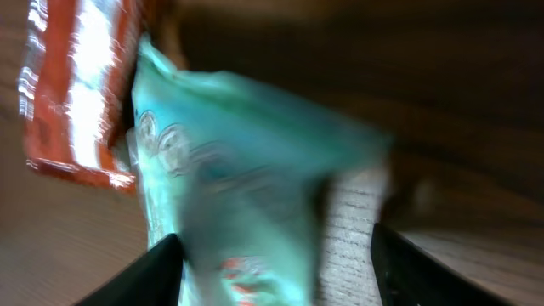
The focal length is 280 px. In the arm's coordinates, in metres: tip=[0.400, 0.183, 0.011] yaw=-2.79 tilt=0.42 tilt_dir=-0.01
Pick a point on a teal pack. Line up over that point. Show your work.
Teal pack: at (240, 145)
Spot straight below the gripper: (268, 253)
Gap right in the image ≈ -0.010 m
Gap up in the image ≈ 0.037 m
Image right, in the arm's axes = (cos(yaw), sin(yaw)) = (cos(-2.79), sin(-2.79)) = (-0.939, -0.344)
Image up, in the arm's axes = (-sin(yaw), cos(yaw)) = (0.344, -0.939)
Move = gap right × image right + gap up × image up = -0.010 × (-0.939, -0.344) + 0.037 × (0.344, -0.939) = (0.022, -0.031) m
Goal = tip + move = (0.400, 0.183) + (0.022, -0.031) = (0.422, 0.152) m
Length of the move = √(0.022² + (-0.031)²) = 0.038 m
Already lined up (within 0.02 m)? 0.038 ≥ 0.02, so no
